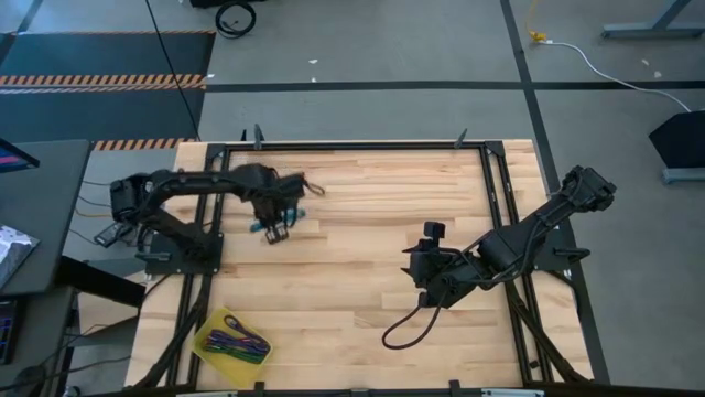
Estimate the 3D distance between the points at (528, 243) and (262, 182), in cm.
54.0
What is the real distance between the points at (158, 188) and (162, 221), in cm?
13.3
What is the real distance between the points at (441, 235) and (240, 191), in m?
0.45
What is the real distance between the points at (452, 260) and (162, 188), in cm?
58.0
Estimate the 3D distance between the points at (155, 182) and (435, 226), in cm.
56.7
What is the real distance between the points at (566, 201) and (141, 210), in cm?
78.9
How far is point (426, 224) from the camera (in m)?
0.75
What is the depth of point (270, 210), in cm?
88.7
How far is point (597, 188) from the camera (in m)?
0.67
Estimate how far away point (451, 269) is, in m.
0.64
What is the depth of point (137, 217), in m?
0.68
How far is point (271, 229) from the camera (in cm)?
90.9
